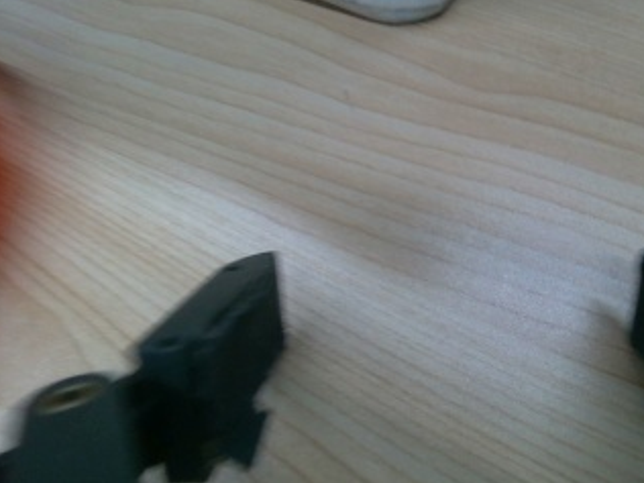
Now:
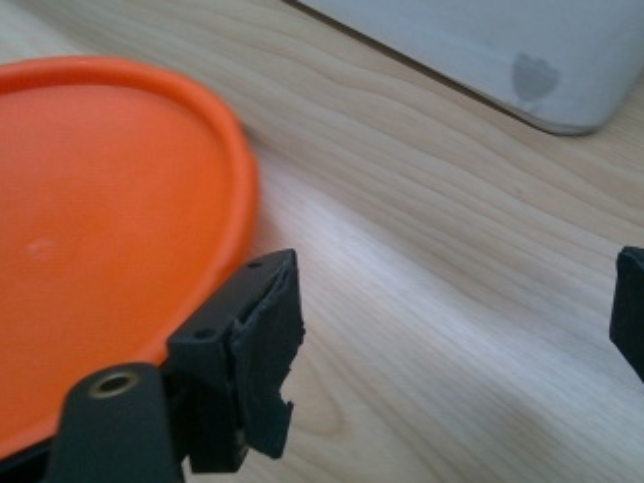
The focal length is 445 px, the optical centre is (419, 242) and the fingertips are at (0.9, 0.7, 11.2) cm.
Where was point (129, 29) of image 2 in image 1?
out of view
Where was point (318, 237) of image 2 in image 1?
[93, 182]
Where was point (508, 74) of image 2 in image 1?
out of view
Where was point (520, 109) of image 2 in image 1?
out of view
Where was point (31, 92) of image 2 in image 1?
out of view
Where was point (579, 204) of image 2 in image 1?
[420, 98]
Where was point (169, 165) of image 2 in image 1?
out of view
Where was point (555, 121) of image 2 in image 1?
[387, 6]
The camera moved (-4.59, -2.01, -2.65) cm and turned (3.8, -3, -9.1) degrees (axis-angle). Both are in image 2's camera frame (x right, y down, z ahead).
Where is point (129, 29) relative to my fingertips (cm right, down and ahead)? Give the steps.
Same point in image 1: out of view, so can't triangulate
Depth by eye: about 21.2 cm
Right of the camera: about -14.0 cm
Down from the camera: about -10.3 cm
Offset = (right, down, depth) - fingertips = (-14.0, -10.3, 21.2) - (0.9, 0.7, 11.2) = (-14.9, -11.0, 10.0) cm
Between the fingers? no
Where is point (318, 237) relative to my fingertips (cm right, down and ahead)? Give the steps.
Same point in image 1: (93, 182)
Lens distortion: small
With the camera's turn undone = (93, 182) rotated by (-3.8, 3, 9.1) degrees = (141, 167)
Shift in x = 141 - 318 = -177 px
Pixels from centre = 141 - 419 = -278 px
Depth = (focal length * move right - pixels from centre * move ahead) / shift = (445 * (-4.59) - (-278) * (-2.65)) / (-177) = (-2042.55 - 736.7) / (-177) = -2779.25 / (-177) = 15.7 cm
Right of the camera = (x - centre x) * depth / focal length = (318 - 419) * 15.7 / 445 = -3.6 cm
Down from the camera = (y - centre y) * depth / focal length = (237 - 242) * 15.7 / 445 = -0.2 cm
Offset = (right, down, depth) - fingertips = (-3.6, -0.2, 15.7) - (0.9, 0.7, 11.2) = (-4.5, -0.9, 4.5) cm
Between the fingers? no
